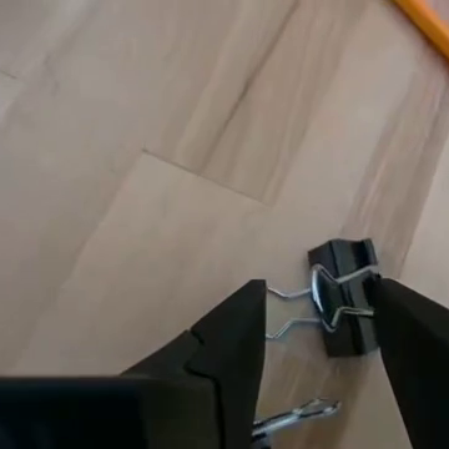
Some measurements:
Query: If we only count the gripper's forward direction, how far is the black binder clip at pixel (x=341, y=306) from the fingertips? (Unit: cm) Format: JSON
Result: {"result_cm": 0.6}
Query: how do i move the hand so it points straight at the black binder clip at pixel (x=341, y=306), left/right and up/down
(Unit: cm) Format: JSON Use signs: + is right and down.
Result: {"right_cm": 0.7, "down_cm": 0.7}
